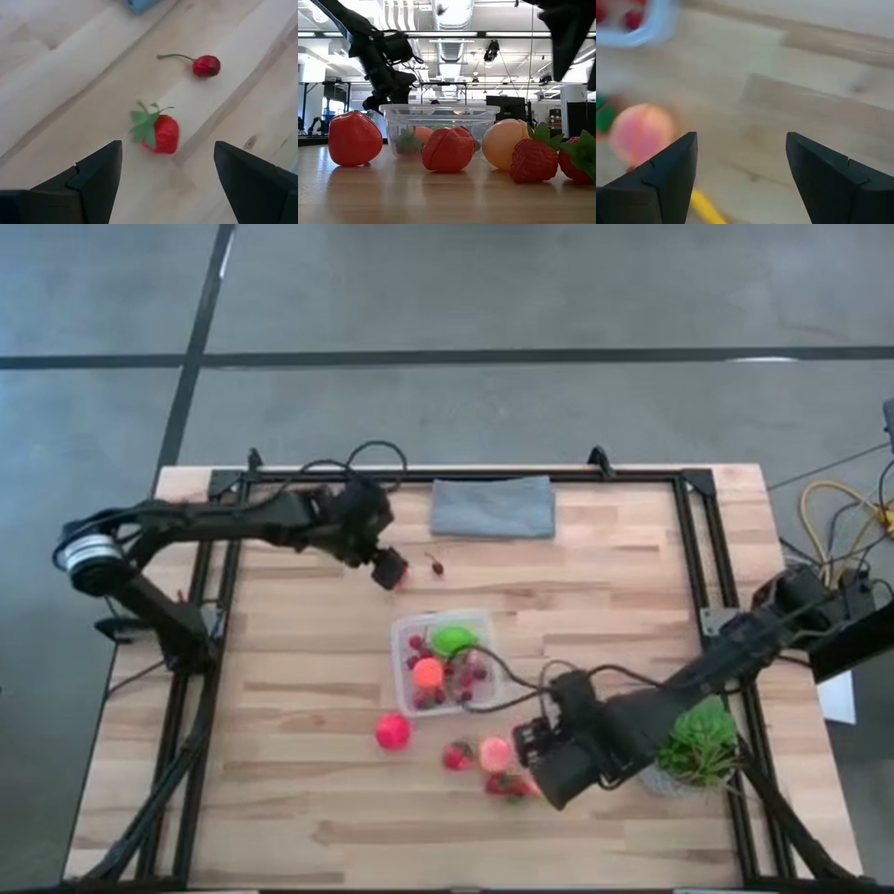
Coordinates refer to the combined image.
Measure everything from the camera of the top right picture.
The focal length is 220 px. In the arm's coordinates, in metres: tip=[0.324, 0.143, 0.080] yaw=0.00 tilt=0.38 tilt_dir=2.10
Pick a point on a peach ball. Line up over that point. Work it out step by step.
Peach ball: at (641, 133)
Spot straight below the gripper: (757, 121)
Gap right in the picture ≈ -0.088 m
Gap up in the picture ≈ -0.006 m
Picture right, in the arm's axes = (cos(yaw), sin(yaw)) = (cos(0.00), sin(0.00)) = (1.000, 0.000)
Picture up, in the arm's axes = (-sin(yaw), cos(yaw)) = (0.000, 1.000)
Move = gap right × picture right + gap up × picture up = -0.088 × (1.000, 0.000) + (-0.006) × (0.000, 1.000) = (-0.088, -0.006) m
Target = tip + move = (0.324, 0.143) + (-0.088, -0.006) = (0.236, 0.137) m
Length of the move = √((-0.088)² + (-0.006)²) = 0.088 m
Lined up before moving (within 0.02 m)? 0.088 ≥ 0.02, so no
